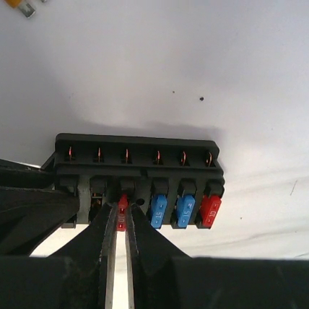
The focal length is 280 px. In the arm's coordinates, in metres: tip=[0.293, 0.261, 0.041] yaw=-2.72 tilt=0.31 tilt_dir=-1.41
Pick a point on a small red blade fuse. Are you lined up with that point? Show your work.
Small red blade fuse: pixel (122, 204)
Going straight down, the gripper lands at: (112, 173)
Gap right in the image ≈ 0.003 m
Gap up in the image ≈ 0.005 m (measured parallel to the ground, though from here the point appears below the landing spot)
Image right, in the arm's axes = (cos(yaw), sin(yaw)) = (cos(-2.72), sin(-2.72)) = (-0.912, -0.409)
Image up, in the arm's axes = (-sin(yaw), cos(yaw)) = (0.409, -0.912)
Move = gap right · image right + gap up · image up = 0.003 · (-0.912, -0.409) + 0.005 · (0.409, -0.912) = (-0.001, -0.006) m
Target = tip + move = (0.293, 0.261) + (-0.001, -0.006) = (0.292, 0.255) m
Length of the move = √((-0.001)² + (-0.006)²) = 0.006 m
Lined up (within 0.02 m)? 0.006 < 0.02, so yes
